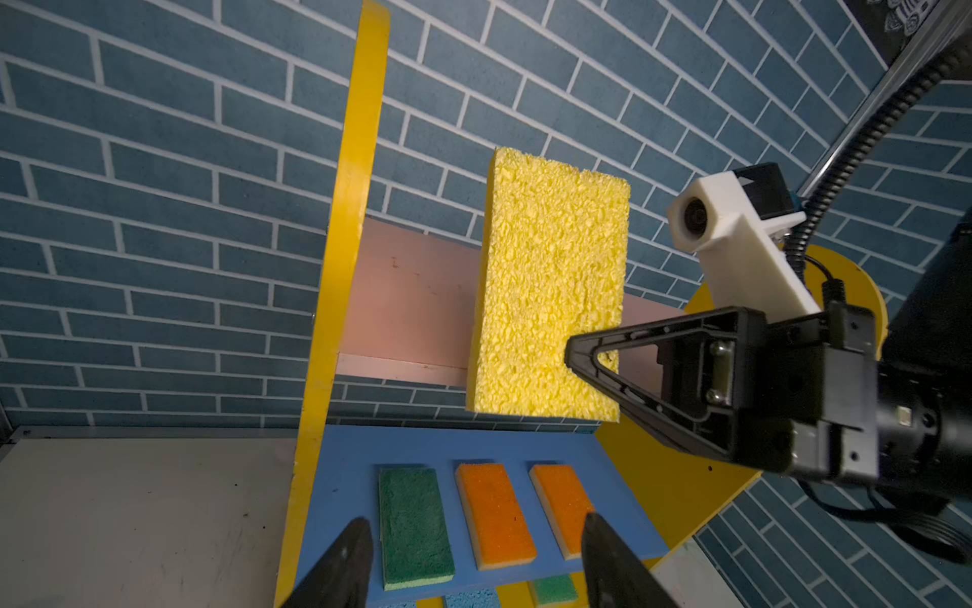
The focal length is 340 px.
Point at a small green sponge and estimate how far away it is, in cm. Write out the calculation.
Pixel: (416, 552)
Opposite edges: (380, 530), (445, 525)
Size in the image = sqrt((445 - 380)**2 + (530 - 525)**2) = 65 px
True size ~ 7.1 cm
Distance = focal length * true size / size in the image = 340 * 7.1 / 65 = 37.1 cm
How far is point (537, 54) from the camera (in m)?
0.407
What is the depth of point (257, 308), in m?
0.480
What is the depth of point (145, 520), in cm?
42.5
